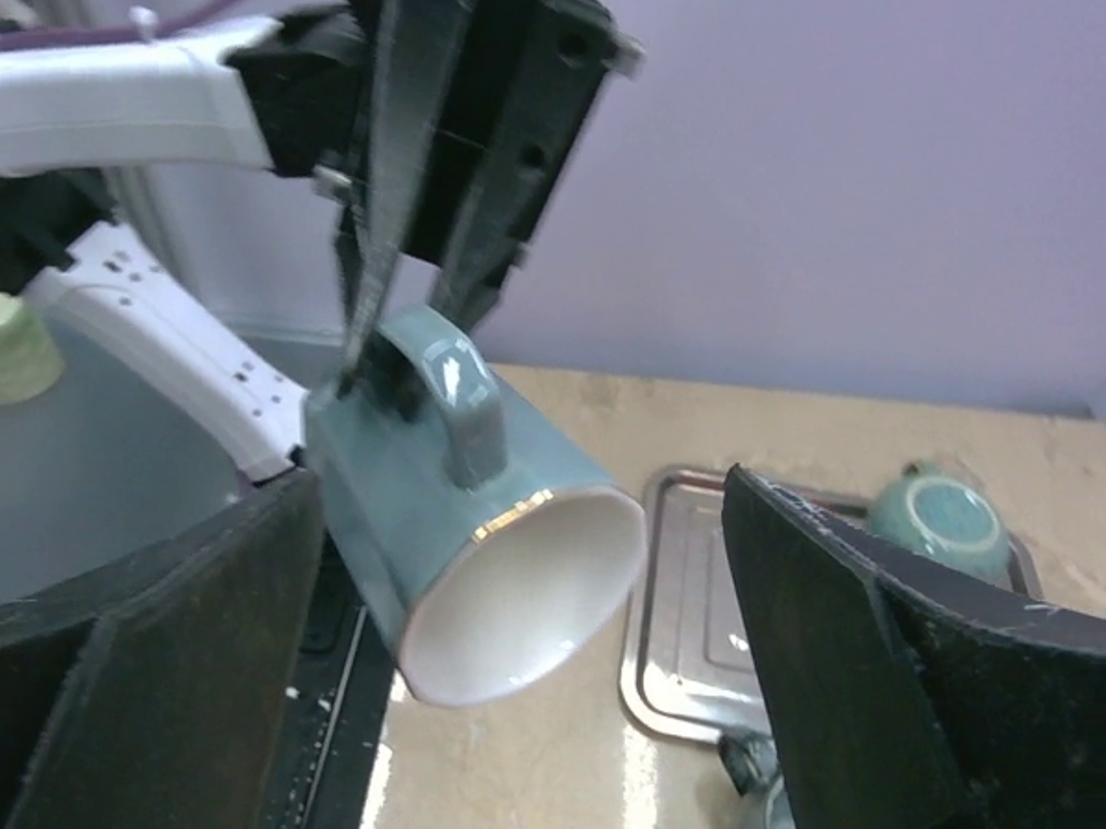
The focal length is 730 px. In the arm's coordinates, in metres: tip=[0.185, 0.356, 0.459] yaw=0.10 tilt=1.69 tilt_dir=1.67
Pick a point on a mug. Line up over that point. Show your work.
Mug: pixel (491, 546)
Spot straight below the gripper: (510, 687)
Error right in the picture ≈ -0.006 m
Error up in the picture ≈ 0.010 m
Picture right, in the arm's axes = (cos(yaw), sin(yaw)) = (cos(0.10), sin(0.10)) = (0.995, 0.100)
Picture up, in the arm's axes = (-sin(yaw), cos(yaw)) = (-0.100, 0.995)
Move = error right × picture right + error up × picture up = -0.006 × (0.995, 0.100) + 0.010 × (-0.100, 0.995) = (-0.007, 0.009) m
New position = tip + move = (0.185, 0.356) + (-0.007, 0.009) = (0.178, 0.365) m
Length of the move = √((-0.007)² + 0.009²) = 0.011 m
Lined up already (within 0.02 m)? 0.011 < 0.02, so yes
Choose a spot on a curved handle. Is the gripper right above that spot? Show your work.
Curved handle: pixel (454, 374)
Spot straight below the gripper: (510, 687)
Error right in the picture ≈ -0.016 m
Error up in the picture ≈ 0.031 m
Picture right, in the arm's axes = (cos(yaw), sin(yaw)) = (cos(0.10), sin(0.10)) = (0.995, 0.100)
Picture up, in the arm's axes = (-sin(yaw), cos(yaw)) = (-0.100, 0.995)
Move = error right × picture right + error up × picture up = -0.016 × (0.995, 0.100) + 0.031 × (-0.100, 0.995) = (-0.019, 0.029) m
New position = tip + move = (0.185, 0.356) + (-0.019, 0.029) = (0.166, 0.385) m
Length of the move = √((-0.019)² + 0.029²) = 0.035 m
Lined up (within 0.02 m)? 0.035 ≥ 0.02, so no
